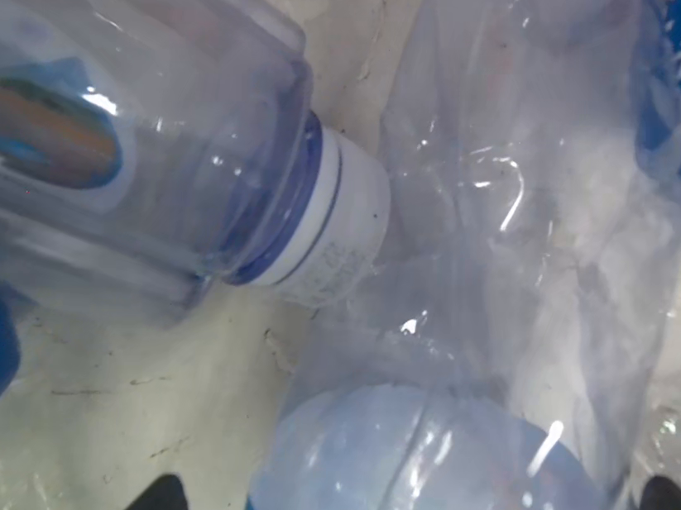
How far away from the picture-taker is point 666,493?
3.38 inches

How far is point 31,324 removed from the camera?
0.14 m

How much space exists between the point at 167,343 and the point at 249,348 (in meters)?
0.02

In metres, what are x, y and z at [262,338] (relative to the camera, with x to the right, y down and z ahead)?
(-0.017, 0.018, 0.141)

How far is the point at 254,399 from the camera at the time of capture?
0.15 m

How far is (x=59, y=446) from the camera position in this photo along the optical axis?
5.99 inches

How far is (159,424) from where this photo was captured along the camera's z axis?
14.9 centimetres

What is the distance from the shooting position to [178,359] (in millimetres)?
144

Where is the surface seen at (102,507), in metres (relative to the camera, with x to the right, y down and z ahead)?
(-0.057, 0.058, 0.157)

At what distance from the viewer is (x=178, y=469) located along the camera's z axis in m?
0.15

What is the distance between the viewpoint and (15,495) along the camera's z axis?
0.514 feet

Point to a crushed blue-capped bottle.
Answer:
(506, 184)
